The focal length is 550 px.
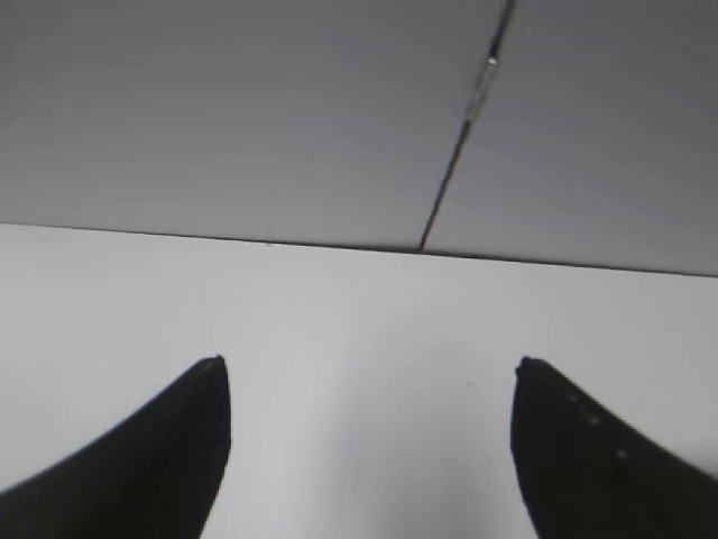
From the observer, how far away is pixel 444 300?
44.2 centimetres

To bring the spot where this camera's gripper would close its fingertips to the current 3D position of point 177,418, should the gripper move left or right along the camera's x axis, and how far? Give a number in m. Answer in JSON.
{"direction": "left", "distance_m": 0.033}

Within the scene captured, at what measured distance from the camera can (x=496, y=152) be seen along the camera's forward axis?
1.066 ft

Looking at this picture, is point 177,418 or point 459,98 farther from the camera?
point 459,98

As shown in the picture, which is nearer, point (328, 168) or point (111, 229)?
point (328, 168)

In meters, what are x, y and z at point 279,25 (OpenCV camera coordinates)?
(-0.036, -0.100, 0.243)

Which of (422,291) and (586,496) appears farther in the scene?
(422,291)

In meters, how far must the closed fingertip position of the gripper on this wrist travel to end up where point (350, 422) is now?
0.300

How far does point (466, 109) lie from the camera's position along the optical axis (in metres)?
0.292

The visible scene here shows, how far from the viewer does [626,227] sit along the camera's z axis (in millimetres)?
409

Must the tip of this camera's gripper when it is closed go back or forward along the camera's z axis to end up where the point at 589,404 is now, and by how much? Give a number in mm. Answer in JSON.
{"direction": "back", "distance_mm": 25}

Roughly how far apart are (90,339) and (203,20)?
0.907 ft

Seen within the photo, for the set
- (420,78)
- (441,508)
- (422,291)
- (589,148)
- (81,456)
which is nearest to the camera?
(81,456)

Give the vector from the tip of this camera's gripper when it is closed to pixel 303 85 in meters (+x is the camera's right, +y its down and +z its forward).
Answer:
(-0.032, -0.117, 0.159)

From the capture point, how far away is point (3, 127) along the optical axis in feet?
1.050

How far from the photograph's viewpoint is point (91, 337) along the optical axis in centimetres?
41.7

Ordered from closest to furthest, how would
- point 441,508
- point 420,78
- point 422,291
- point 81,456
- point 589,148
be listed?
point 81,456 → point 420,78 → point 589,148 → point 441,508 → point 422,291

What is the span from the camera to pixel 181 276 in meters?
0.437

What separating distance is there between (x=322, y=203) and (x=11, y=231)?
0.847 ft

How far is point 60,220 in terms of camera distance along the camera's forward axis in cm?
43.2

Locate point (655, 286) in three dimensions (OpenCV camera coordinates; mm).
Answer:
(241, 27, 456)

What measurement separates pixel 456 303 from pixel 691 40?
248mm

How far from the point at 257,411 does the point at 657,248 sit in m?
0.336

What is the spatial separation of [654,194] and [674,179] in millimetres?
20

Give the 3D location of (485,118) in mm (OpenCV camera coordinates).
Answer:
(66, -73, 297)

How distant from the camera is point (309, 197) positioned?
1.258 ft

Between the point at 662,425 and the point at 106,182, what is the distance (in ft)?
1.437
